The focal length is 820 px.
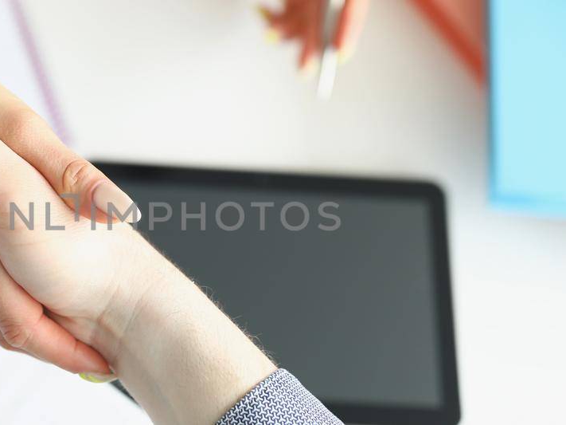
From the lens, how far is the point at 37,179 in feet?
1.65

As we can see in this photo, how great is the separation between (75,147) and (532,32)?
438 mm

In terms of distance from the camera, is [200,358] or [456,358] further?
[456,358]

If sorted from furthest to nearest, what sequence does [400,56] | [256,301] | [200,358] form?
[400,56] > [256,301] > [200,358]

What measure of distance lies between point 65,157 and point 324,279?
326 millimetres

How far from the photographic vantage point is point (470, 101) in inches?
34.4

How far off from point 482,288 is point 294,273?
18 centimetres

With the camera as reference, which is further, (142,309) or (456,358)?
(456,358)

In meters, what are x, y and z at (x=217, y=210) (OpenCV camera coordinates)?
(-0.06, 0.00, 0.77)

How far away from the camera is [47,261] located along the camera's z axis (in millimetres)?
500

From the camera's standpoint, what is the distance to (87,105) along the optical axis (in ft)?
2.58

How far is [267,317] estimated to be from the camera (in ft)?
2.43

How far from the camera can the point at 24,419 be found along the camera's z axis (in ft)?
1.87

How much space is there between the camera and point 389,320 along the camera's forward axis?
767mm

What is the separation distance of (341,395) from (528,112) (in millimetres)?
298

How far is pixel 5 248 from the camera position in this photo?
0.50 metres

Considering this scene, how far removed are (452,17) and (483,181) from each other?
0.17 meters

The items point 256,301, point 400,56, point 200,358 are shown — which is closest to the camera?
point 200,358

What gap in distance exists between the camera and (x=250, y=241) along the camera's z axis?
2.50 ft

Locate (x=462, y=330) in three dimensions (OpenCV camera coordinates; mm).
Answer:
(162, 108, 789)

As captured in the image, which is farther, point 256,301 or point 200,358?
point 256,301

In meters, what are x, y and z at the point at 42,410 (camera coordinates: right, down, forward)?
(-0.17, 0.14, 0.57)

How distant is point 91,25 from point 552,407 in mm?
565
